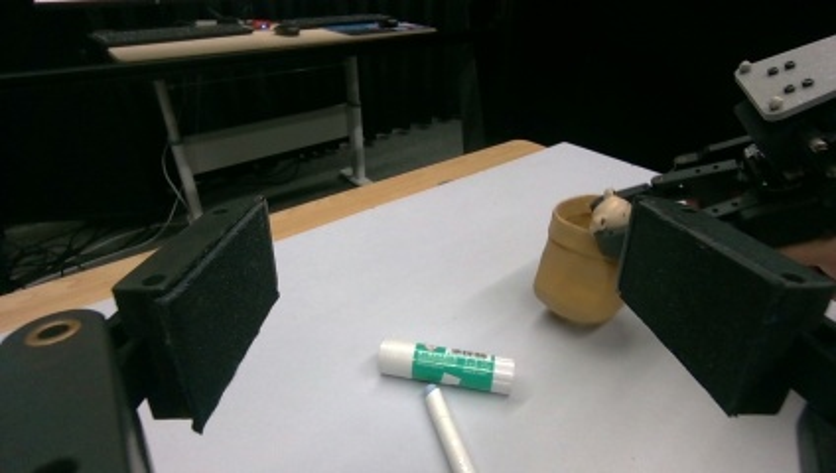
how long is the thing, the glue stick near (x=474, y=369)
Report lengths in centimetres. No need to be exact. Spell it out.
Nine centimetres
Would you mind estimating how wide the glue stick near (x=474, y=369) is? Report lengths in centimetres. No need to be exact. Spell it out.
Two centimetres
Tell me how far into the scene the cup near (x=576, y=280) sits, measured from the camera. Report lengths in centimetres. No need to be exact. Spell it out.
Thirty-two centimetres
